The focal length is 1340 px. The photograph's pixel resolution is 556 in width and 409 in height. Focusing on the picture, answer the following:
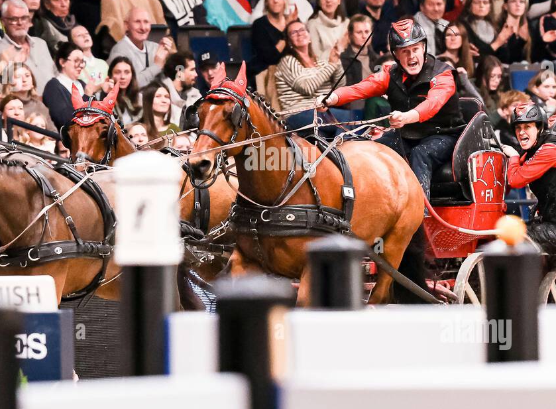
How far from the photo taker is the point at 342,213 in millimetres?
7707

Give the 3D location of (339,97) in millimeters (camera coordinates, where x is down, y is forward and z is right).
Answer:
(-648, 8103, 374)

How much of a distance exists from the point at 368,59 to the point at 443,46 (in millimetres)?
763

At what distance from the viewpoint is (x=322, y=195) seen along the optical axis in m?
7.68

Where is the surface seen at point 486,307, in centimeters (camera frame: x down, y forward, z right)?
(13, 167, 26)

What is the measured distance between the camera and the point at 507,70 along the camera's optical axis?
1319cm

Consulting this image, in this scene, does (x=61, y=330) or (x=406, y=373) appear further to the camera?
(x=61, y=330)

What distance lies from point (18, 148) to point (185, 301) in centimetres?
160

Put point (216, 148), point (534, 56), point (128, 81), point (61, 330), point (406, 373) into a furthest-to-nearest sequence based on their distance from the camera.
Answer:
1. point (534, 56)
2. point (128, 81)
3. point (216, 148)
4. point (61, 330)
5. point (406, 373)

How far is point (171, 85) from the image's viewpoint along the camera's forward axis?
11882mm

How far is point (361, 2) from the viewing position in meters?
13.3

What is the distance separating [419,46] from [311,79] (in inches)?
149

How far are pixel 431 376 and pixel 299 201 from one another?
6.02 meters

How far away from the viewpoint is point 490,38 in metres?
13.4

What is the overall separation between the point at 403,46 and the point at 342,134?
694 mm

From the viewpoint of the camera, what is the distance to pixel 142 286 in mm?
1611

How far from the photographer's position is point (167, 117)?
37.2 ft

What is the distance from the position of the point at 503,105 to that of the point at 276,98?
6.71 ft

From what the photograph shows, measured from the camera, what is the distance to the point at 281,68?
1207 centimetres

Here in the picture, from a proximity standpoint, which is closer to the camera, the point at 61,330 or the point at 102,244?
the point at 61,330

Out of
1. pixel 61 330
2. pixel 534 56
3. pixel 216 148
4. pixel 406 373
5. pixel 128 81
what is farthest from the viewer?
pixel 534 56

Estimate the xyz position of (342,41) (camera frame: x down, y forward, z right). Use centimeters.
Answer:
(-155, 1269, 62)

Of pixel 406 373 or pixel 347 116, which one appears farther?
pixel 347 116
